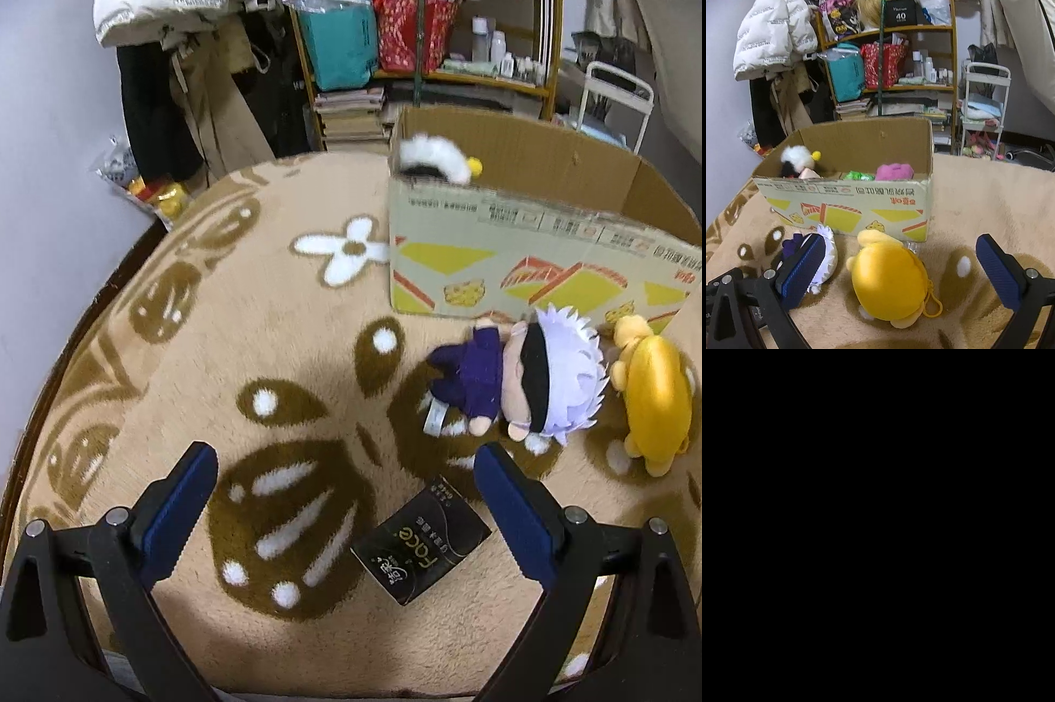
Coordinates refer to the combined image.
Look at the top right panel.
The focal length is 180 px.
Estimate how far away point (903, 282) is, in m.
0.156
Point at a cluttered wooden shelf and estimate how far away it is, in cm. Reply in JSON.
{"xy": [890, 60], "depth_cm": 73.0}
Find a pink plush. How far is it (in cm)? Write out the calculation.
Position in the image: (894, 172)
Edge pixels: (876, 172), (914, 172)
Size in the image = 914 − 876 = 38 px
Actual size ≈ 6.3 cm
Distance = focal length × actual size ÷ size in the image = 180 × 6.3 ÷ 38 = 29.8 cm
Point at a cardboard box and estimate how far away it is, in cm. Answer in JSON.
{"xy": [855, 206], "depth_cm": 19.0}
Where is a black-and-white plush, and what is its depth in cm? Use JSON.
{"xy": [797, 159], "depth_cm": 24.8}
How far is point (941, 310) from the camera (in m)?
0.163
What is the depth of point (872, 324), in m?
0.157
